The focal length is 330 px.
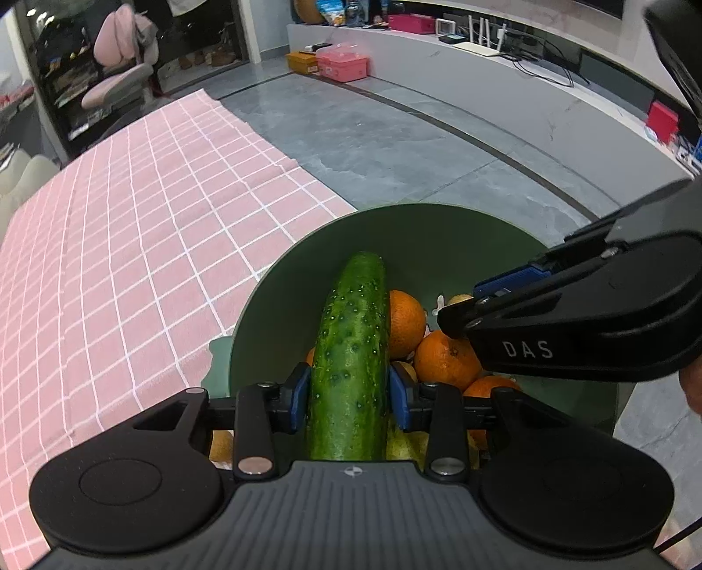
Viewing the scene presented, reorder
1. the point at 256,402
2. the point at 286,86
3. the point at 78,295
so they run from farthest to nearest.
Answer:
the point at 286,86, the point at 78,295, the point at 256,402

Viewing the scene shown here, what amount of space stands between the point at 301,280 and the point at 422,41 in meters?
1.641

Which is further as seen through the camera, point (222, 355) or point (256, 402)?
point (222, 355)

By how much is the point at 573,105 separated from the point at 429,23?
97.0 cm

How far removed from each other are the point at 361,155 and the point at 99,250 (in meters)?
0.971

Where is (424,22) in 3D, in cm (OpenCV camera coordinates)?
(37.8, -146.1, 129.2)

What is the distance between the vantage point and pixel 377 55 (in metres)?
1.503

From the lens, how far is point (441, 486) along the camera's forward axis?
5.4 centimetres

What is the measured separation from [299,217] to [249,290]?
3.75 inches

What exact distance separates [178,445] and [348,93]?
179.8 centimetres

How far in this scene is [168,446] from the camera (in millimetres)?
61

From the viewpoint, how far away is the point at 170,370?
0.229 m

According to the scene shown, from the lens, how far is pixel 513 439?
6.6 centimetres

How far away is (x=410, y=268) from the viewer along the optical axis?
225 mm

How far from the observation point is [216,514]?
1.79 inches

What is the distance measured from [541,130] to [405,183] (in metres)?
0.683

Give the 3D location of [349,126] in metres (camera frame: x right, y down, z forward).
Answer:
(-0.025, -0.701, 1.260)

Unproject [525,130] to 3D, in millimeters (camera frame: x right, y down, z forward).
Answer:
(725, -689, 1132)

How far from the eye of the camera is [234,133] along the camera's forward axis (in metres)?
0.454

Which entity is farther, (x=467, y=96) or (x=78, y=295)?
(x=467, y=96)

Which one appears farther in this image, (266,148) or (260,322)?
(266,148)

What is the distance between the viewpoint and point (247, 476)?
0.189ft

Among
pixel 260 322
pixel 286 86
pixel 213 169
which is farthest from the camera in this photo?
pixel 286 86
